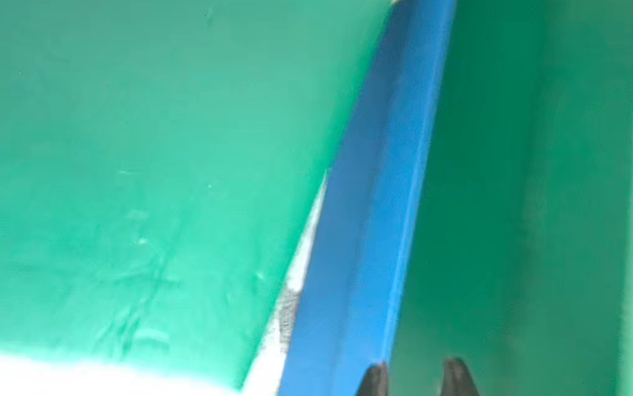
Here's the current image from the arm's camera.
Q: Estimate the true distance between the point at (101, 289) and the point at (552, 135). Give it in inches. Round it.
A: roughly 6in
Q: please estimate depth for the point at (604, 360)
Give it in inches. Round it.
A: It's 4in away.
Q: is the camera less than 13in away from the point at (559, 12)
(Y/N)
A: Y
